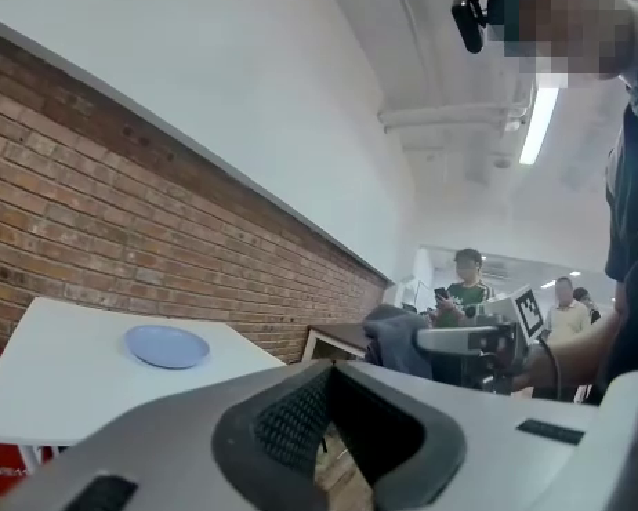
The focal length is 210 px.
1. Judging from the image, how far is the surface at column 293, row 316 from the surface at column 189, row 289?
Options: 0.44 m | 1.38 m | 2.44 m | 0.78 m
0.78 m
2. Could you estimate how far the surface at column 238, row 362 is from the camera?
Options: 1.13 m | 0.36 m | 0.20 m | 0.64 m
0.64 m
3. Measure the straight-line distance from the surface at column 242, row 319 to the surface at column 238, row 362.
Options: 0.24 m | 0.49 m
0.49 m
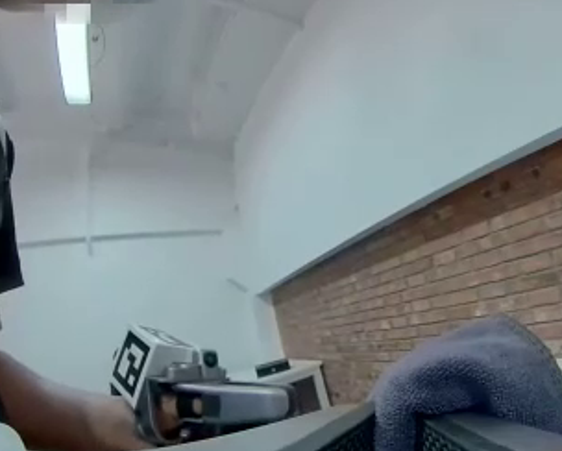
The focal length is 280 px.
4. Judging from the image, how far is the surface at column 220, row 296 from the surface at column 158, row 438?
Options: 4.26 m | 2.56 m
2.56 m
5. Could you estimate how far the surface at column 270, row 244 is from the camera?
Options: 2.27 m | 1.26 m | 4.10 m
2.27 m
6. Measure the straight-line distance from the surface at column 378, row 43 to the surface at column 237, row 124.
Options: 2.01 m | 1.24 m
2.01 m
